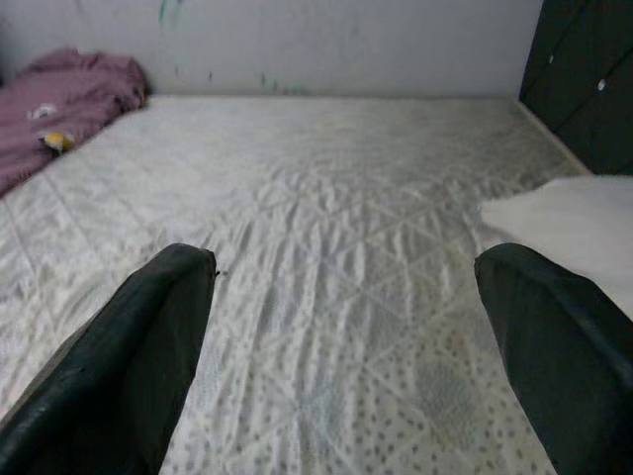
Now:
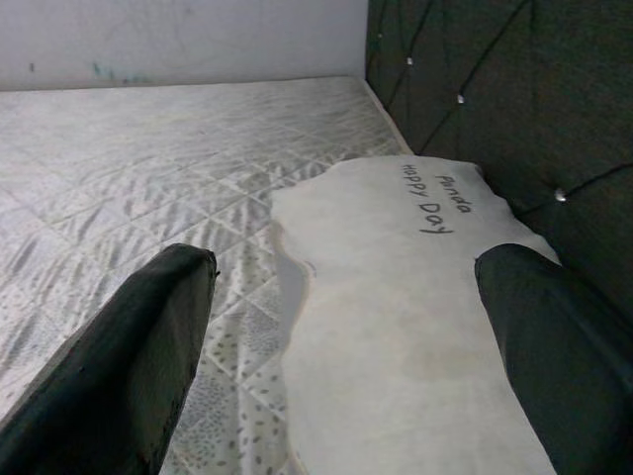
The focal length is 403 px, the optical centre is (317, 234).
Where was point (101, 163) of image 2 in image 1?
[285, 163]
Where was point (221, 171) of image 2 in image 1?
[399, 179]
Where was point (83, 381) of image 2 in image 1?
on the gripper
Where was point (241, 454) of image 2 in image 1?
[500, 445]
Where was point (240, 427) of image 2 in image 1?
[491, 420]
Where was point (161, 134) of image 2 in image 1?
[332, 140]
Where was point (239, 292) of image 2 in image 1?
[453, 294]
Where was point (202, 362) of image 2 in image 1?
[435, 354]
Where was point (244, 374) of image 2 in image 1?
[479, 370]
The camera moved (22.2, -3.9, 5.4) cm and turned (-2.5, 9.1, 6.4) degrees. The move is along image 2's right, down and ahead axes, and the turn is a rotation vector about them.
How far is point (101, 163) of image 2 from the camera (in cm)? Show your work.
Match in image 1: (285, 163)
Lens distortion: small
Without the rotation = (285, 163) rotated by (2.5, -9.1, -6.4) degrees = (210, 150)
Disparity in x = 210 - 101 = 109 px
Pixels from centre = 210 - 317 = -107 px
Depth = (focal length × move right - pixels from centre × move ahead) / disparity = (403 × 22.2 - (-107) × 5.4) / 109 = (8946.6 - (-577.8)) / 109 = 9524.4 / 109 = 87.4 cm
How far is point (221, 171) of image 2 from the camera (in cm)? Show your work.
Match in image 1: (399, 179)
Lens distortion: small
Without the rotation = (399, 179) rotated by (2.5, -9.1, -6.4) degrees = (327, 157)
Disparity in x = 327 - 221 = 106 px
Pixels from centre = 327 - 317 = 10 px
Depth = (focal length × move right - pixels from centre × move ahead) / disparity = (403 × 22.2 - 10 × 5.4) / 106 = (8946.6 - 54) / 106 = 8892.6 / 106 = 83.9 cm
